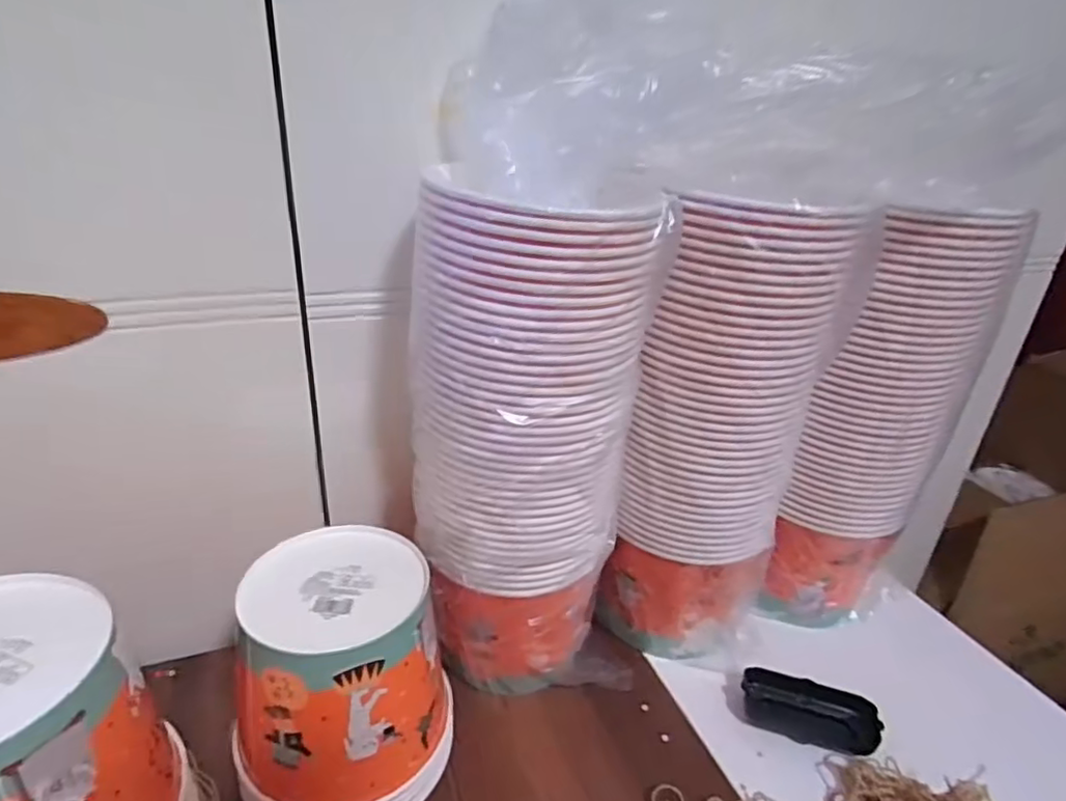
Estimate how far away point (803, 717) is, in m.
0.53
